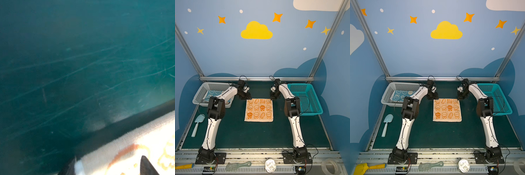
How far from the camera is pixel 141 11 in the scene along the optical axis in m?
0.093

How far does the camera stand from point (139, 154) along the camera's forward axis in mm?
102

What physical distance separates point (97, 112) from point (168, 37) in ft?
0.309

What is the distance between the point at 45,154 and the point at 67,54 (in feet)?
0.236

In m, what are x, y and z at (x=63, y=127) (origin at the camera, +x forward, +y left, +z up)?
(0.096, 0.017, -0.029)

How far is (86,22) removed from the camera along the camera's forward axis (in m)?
0.087

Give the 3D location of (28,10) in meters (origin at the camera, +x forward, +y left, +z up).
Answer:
(0.081, 0.035, 0.045)

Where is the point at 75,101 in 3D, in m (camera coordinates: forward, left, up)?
(0.094, 0.008, -0.010)

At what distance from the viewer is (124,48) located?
0.312 feet

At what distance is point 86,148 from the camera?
4.00 inches

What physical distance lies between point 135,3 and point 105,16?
0.095 ft

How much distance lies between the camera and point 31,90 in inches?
3.48

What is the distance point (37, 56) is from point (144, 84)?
8.9 centimetres

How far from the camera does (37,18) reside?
3.24 inches

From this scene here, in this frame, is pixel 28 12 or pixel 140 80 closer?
pixel 28 12

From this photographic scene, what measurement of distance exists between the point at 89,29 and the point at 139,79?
5.8 centimetres

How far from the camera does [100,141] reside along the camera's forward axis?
103 mm

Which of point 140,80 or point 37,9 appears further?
point 140,80

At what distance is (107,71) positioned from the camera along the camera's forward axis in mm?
96

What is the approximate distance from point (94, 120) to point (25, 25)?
78 millimetres
